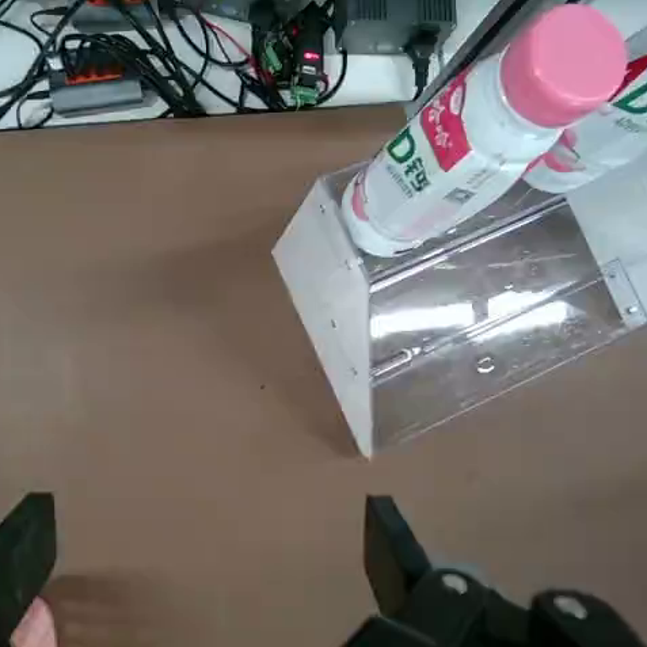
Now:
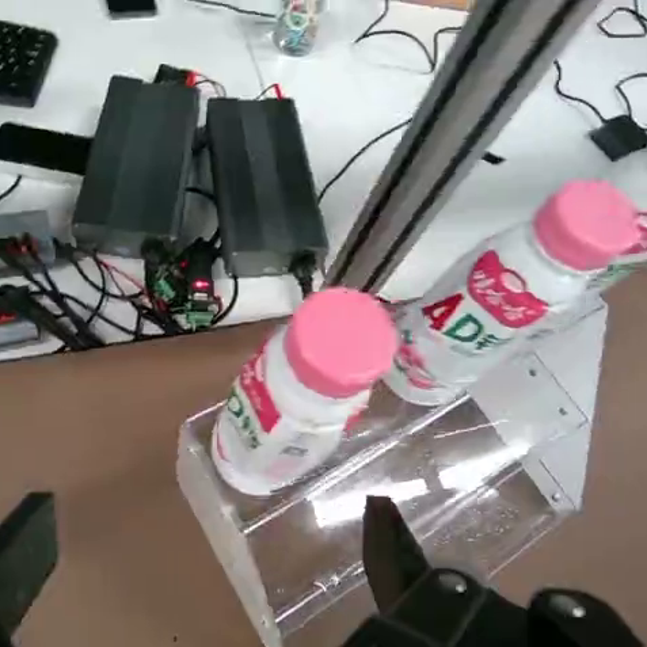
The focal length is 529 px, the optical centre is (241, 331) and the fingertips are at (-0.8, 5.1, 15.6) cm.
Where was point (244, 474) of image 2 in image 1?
[381, 229]
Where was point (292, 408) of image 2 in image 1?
[485, 141]
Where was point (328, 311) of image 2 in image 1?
[567, 28]
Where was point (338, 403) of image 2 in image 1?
[541, 135]
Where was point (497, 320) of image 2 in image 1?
out of view
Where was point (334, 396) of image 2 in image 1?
[543, 125]
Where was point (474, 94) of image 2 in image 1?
out of view
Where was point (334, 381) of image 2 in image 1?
[557, 104]
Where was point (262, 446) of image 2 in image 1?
[430, 188]
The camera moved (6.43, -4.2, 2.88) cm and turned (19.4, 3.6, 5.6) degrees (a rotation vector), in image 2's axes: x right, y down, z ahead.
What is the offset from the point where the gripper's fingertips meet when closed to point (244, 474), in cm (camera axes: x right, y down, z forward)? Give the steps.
In image 1: (381, 229)
Lens distortion: small
With the camera's turn undone = (381, 229) rotated by (-19.4, -3.6, -5.6) degrees = (343, 399)
Parallax in x = 343 − 244 = 99 px
Pixels from centre = 343 − 241 = 102 px
Depth = (focal length × move right − pixels from centre × move ahead) ÷ parallax = (529 × 6.43 − 102 × 2.88) ÷ 99 = (3401.47 − 293.76) ÷ 99 = 3107.71 ÷ 99 = 31.4 cm
Right of the camera = (x − centre x) × depth ÷ focal length = (244 − 241) × 31.4 ÷ 529 = 0.2 cm
Down from the camera = (y − centre y) × depth ÷ focal length = (474 − 331) × 31.4 ÷ 529 = 8.5 cm
Offset = (right, down, depth) − fingertips = (0.2, 8.5, 31.4) − (-0.8, 5.1, 15.6) = (1.0, 3.4, 15.8) cm
Between the fingers? no
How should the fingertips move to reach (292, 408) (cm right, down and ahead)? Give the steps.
In image 1: (485, 141)
Lens distortion: small
With the camera's turn undone = (485, 141) rotated by (-19.4, -3.6, -5.6) degrees = (422, 311)
Parallax in x = 422 − 292 = 130 px
Pixels from centre = 422 − 241 = 181 px
Depth = (focal length × move right − pixels from centre × move ahead) ÷ parallax = (529 × 6.43 − 181 × 2.88) ÷ 130 = (3401.47 − 521.28) ÷ 130 = 2880.19 ÷ 130 = 22.2 cm
Right of the camera = (x − centre x) × depth ÷ focal length = (292 − 241) × 22.2 ÷ 529 = 2.1 cm
Down from the camera = (y − centre y) × depth ÷ focal length = (408 − 331) × 22.2 ÷ 529 = 3.2 cm
Offset = (right, down, depth) − fingertips = (2.1, 3.2, 22.2) − (-0.8, 5.1, 15.6) = (2.9, -1.9, 6.6) cm
Between the fingers? no
